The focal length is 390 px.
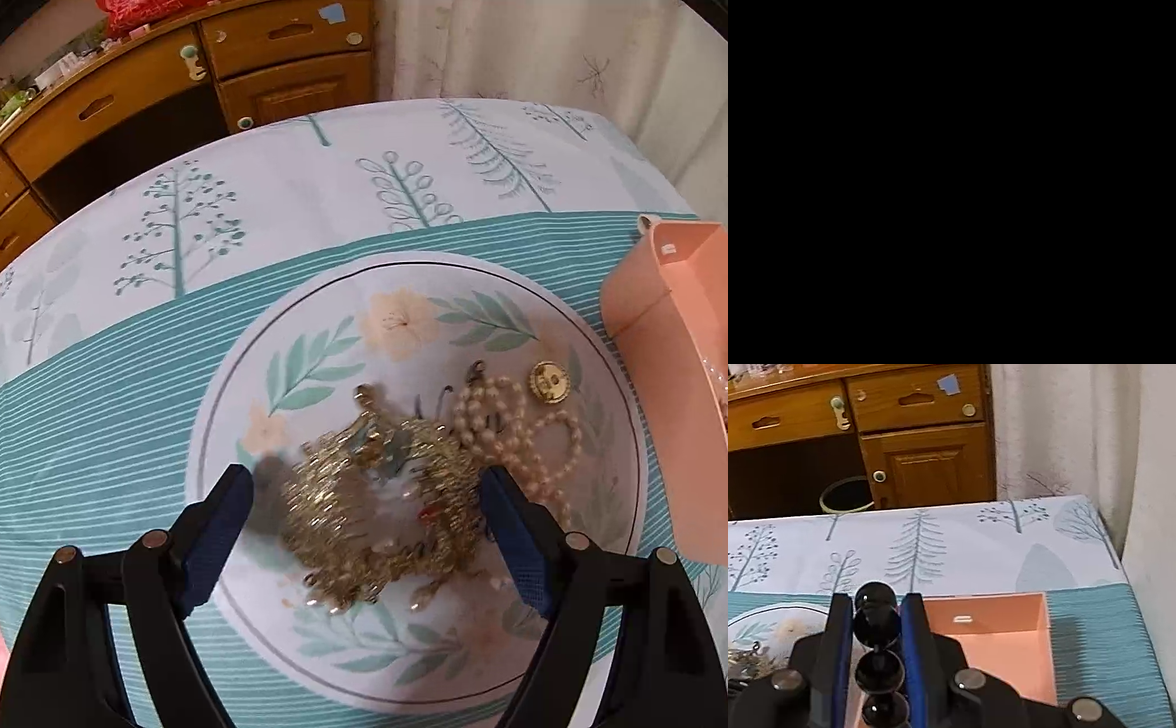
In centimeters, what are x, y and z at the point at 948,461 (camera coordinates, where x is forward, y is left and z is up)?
(99.8, 0.6, 22.1)

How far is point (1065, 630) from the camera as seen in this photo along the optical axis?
0.324m

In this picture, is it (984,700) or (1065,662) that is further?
(1065,662)

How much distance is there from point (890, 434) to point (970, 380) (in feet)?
0.814

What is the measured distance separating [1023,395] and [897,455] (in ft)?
1.581

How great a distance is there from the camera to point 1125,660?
291 millimetres

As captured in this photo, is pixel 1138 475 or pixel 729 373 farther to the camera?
pixel 729 373

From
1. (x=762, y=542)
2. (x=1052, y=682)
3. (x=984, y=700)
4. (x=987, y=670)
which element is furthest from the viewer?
(x=762, y=542)

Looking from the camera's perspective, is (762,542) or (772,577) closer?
(772,577)

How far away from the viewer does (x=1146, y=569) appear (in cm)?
31.2

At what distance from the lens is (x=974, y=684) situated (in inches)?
3.11

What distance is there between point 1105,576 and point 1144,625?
0.068 metres

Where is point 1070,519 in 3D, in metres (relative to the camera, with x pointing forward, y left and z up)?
(0.435, -0.138, 0.028)

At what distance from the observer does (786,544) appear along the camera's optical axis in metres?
0.445

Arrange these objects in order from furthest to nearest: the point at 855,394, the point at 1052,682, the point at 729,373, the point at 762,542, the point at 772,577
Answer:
the point at 729,373 → the point at 855,394 → the point at 762,542 → the point at 772,577 → the point at 1052,682

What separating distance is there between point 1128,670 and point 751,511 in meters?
1.260

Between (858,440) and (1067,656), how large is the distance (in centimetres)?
81.8

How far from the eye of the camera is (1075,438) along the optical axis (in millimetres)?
572

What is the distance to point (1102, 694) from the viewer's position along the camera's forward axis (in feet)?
0.894

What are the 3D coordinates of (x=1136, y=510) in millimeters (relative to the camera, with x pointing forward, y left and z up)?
(321, -168, 27)

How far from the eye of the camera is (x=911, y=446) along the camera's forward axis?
3.183ft

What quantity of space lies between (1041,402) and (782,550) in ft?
1.453

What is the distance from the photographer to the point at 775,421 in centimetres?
90.7
